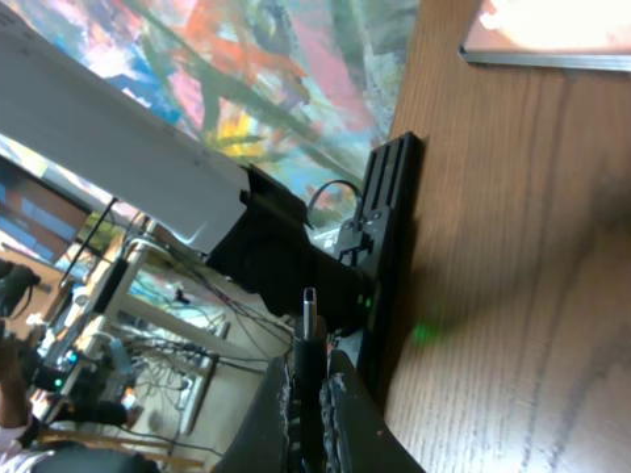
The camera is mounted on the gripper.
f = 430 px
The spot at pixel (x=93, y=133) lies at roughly 23.6 cm from the camera.
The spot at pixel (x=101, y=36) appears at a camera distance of 100.1 cm.
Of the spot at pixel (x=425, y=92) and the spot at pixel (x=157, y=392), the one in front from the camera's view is the spot at pixel (x=425, y=92).
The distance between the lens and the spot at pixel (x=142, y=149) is 24.8 cm.
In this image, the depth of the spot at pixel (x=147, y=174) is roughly 25.4 cm.
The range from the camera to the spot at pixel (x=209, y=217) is 27.4 cm.
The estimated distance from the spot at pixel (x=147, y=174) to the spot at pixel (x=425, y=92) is 38.1 cm.
